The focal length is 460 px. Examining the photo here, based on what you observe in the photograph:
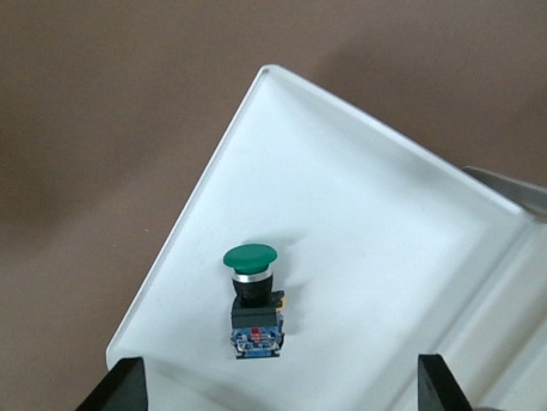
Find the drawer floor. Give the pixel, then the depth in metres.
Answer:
(369, 253), 0.345 metres

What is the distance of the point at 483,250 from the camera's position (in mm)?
328

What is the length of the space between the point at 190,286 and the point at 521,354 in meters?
0.23

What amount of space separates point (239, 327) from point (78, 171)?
22.2 cm

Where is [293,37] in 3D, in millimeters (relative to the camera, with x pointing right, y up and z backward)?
(17, 144, -394)

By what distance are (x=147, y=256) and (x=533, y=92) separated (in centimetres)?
38.1

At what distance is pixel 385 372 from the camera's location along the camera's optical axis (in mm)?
362

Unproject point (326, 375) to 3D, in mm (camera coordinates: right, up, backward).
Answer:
(43, -136, -370)

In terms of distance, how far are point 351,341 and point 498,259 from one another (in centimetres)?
12.7

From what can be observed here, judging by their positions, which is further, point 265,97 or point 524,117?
point 524,117

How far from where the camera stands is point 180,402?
14.08 inches

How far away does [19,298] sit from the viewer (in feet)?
1.55

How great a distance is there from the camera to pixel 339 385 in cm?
37.0

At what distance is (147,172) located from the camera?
17.02 inches

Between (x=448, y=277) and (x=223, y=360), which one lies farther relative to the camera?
(x=223, y=360)

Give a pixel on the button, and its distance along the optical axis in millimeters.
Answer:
[253, 294], 327 millimeters

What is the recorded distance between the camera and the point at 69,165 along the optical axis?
43.8 cm

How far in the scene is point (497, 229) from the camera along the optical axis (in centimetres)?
32.1

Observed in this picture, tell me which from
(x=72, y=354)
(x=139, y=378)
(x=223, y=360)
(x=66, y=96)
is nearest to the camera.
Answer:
(x=139, y=378)
